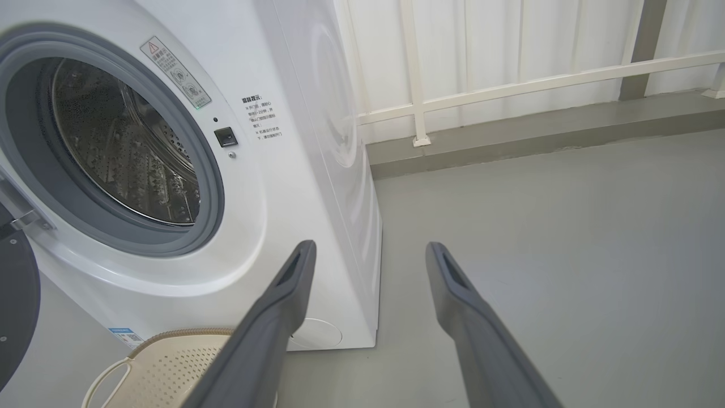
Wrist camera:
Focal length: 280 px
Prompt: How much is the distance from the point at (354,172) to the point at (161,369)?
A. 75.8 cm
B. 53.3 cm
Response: B. 53.3 cm

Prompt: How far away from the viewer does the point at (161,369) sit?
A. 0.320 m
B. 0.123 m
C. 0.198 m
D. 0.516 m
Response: D. 0.516 m

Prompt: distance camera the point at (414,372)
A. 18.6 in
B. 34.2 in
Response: A. 18.6 in

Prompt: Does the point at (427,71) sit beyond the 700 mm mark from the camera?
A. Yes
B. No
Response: A. Yes

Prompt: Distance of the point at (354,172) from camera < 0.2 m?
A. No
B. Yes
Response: A. No

